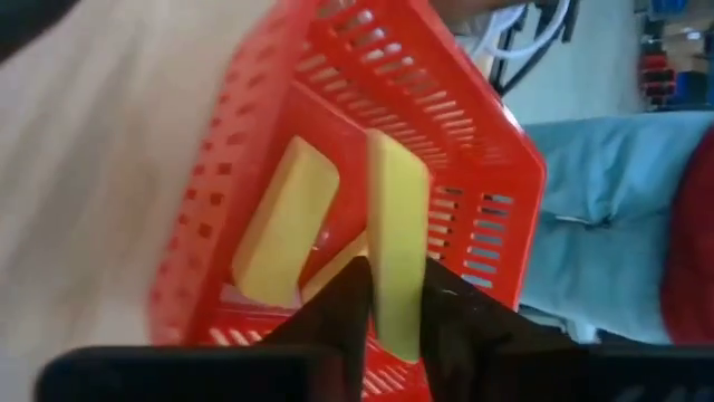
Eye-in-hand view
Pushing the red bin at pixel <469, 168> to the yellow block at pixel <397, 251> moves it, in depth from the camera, closer
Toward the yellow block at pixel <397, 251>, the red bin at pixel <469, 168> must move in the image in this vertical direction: down.
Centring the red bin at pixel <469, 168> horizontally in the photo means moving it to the left.
